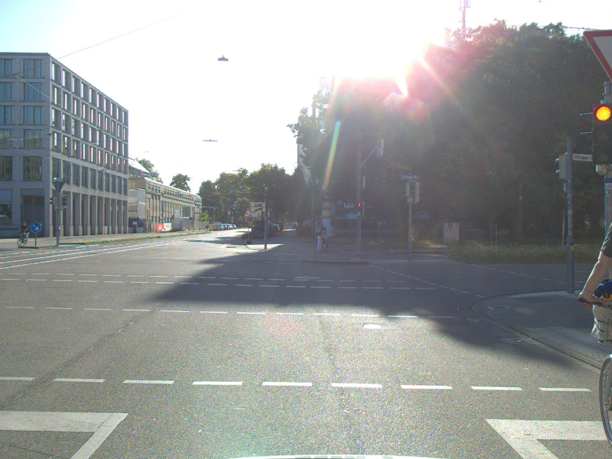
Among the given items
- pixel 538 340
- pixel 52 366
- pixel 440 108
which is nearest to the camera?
pixel 52 366

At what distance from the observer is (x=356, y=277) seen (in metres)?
19.1

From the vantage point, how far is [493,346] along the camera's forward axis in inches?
338

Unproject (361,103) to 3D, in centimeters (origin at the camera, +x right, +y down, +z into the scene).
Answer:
(406, -880, 4533)

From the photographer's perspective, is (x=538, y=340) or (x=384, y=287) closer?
(x=538, y=340)

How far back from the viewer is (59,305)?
11.7m

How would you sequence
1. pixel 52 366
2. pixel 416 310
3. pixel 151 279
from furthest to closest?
1. pixel 151 279
2. pixel 416 310
3. pixel 52 366

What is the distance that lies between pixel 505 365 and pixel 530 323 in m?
3.40

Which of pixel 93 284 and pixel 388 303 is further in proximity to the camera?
pixel 93 284

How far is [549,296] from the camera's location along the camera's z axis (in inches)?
547

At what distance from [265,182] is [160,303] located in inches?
2511

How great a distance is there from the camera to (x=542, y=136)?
42.7m

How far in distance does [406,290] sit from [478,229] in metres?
59.4

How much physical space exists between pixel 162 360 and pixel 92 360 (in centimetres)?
80

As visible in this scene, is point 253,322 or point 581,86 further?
point 581,86

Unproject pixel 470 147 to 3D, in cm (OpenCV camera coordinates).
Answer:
(1127, -539, 4219)

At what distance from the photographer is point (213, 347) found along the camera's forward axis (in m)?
8.07

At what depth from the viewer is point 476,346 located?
8.44 metres

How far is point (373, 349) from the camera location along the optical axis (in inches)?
317

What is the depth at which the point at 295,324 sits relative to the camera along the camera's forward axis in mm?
10136

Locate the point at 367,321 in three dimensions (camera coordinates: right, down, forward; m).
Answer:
(1.05, 1.50, 10.55)

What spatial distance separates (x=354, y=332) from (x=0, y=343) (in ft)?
16.1

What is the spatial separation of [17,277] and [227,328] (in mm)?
10585
